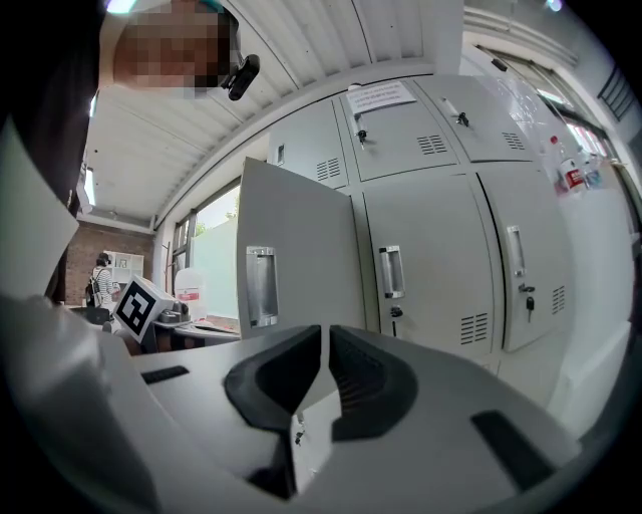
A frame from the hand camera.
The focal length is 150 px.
depth from camera for the surface at (363, 121)
Round it.
0.37m
How far from the surface at (407, 207) is the surface at (342, 291)? Round it.
0.23m
Which one is closer to the lens, the surface at (359, 299) or the surface at (191, 208), in this image?
the surface at (359, 299)
